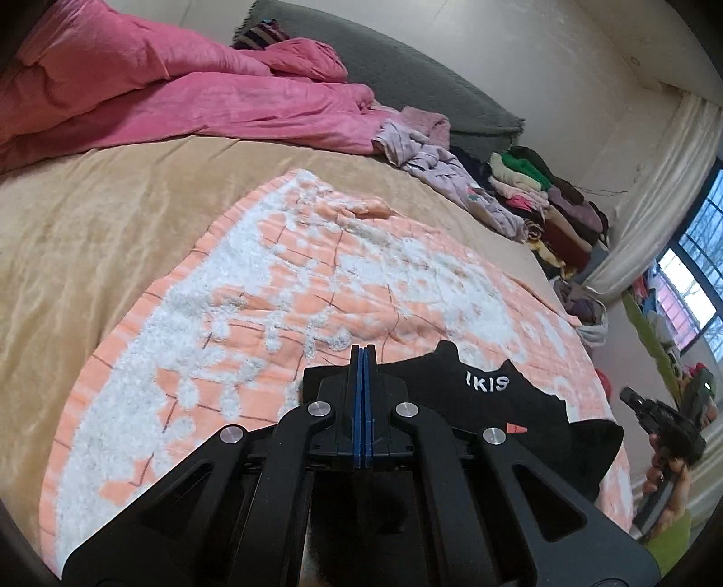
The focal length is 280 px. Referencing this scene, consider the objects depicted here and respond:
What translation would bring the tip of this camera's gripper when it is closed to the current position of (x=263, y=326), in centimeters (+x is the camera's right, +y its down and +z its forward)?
(-8.2, -0.2, 9.3)

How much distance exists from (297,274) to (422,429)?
255mm

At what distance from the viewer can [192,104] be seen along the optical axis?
1.372 ft

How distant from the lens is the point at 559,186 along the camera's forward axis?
1478 millimetres

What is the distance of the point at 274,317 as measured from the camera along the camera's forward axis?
0.23 m

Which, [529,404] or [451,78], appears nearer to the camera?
[529,404]

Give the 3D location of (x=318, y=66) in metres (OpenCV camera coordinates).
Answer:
(-0.226, -1.181, 1.128)

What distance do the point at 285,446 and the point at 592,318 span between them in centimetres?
187.2

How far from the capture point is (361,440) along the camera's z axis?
0.228ft

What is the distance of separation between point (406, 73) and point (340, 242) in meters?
1.76

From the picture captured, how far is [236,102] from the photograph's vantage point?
0.49 meters

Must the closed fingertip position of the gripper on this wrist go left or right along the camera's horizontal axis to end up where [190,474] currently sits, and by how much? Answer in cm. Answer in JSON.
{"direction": "left", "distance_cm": 4.2}

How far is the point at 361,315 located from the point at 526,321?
1.420 ft

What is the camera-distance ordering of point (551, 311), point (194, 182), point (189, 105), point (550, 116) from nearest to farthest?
point (194, 182) → point (189, 105) → point (551, 311) → point (550, 116)

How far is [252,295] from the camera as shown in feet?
0.79

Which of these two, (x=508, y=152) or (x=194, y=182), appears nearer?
(x=194, y=182)

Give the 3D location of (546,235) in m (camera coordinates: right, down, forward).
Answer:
(1.227, -0.346, 1.521)

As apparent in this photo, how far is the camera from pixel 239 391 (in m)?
0.18

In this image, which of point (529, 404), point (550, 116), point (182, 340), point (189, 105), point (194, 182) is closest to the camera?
point (182, 340)

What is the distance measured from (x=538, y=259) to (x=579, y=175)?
123.8cm

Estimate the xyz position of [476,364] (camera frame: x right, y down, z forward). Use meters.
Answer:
(0.155, 0.102, 0.340)

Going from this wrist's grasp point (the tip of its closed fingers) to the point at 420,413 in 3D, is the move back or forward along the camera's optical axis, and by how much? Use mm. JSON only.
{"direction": "back", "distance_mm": 56}

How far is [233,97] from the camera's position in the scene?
1.600 feet

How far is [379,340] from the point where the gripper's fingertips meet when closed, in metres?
0.15

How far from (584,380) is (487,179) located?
1.54 meters

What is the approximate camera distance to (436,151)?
0.91 m

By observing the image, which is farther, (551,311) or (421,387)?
(551,311)
